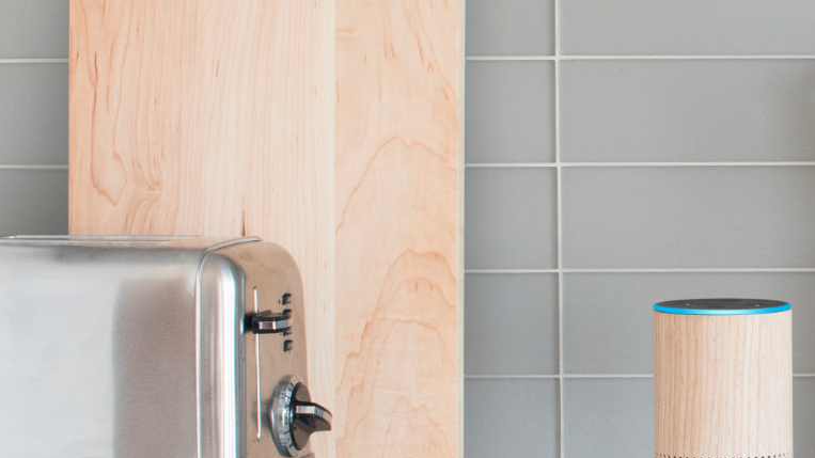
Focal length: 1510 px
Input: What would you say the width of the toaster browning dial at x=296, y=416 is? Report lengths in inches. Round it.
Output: ~2 in
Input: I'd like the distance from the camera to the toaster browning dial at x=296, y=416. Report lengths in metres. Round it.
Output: ~1.01 m
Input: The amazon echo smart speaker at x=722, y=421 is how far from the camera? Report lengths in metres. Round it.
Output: ~0.92 m
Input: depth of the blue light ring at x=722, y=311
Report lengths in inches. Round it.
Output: ~36 in
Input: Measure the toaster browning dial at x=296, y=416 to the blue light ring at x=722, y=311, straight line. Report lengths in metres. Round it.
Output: ~0.30 m
